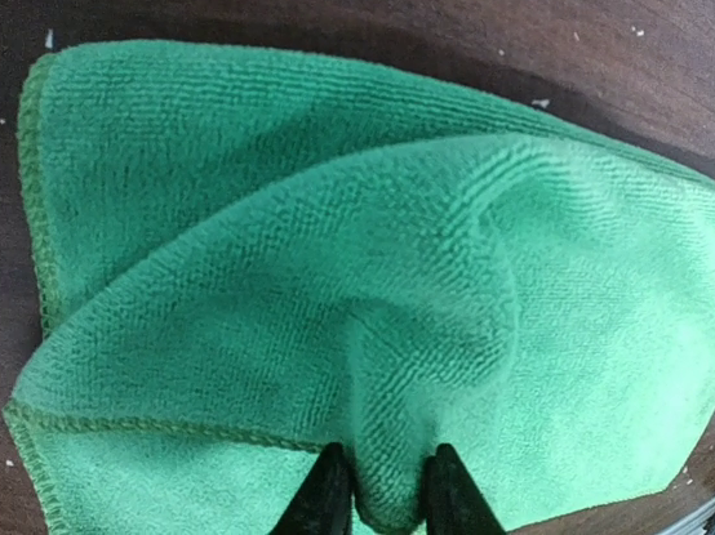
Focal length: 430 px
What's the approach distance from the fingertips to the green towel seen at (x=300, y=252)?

0.8 cm.

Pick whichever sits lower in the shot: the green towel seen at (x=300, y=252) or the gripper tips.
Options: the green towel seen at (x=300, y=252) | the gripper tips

the gripper tips

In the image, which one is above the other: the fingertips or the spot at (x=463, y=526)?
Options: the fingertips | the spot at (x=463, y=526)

the fingertips

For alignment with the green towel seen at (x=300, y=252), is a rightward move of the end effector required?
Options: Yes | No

No

